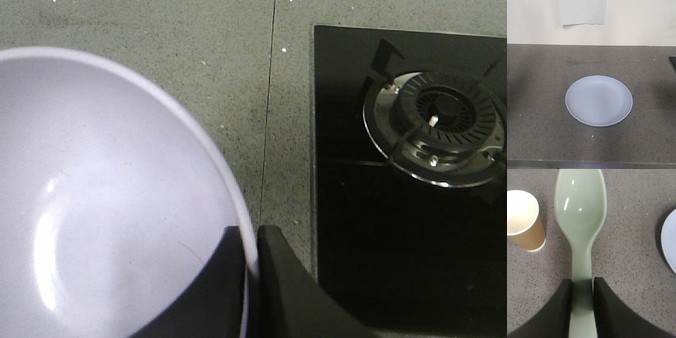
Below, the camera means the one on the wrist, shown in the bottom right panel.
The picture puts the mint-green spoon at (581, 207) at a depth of 15.7 cm.
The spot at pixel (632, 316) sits 7.5 cm from the camera.
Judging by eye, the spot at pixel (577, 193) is 15.6 cm from the camera.
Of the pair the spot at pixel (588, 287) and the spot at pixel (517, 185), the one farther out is the spot at pixel (517, 185).
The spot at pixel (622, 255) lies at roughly 41.4 cm from the camera.
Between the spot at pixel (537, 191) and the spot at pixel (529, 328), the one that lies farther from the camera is the spot at pixel (537, 191).
